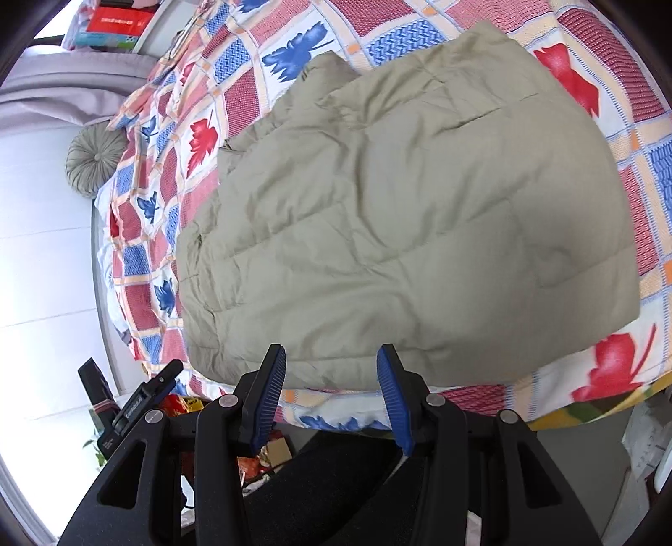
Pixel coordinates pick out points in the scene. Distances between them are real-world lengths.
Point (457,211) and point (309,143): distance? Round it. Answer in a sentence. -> A straight line from point (457,211) to point (309,143) would be 0.14m long.
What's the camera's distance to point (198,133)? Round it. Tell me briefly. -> The distance between the lens and point (198,133) is 0.46m.
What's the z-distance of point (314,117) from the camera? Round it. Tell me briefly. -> The distance between the lens and point (314,117) is 0.19m.
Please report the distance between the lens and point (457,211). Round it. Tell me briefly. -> In this image, the depth of point (457,211) is roughly 0.14m.
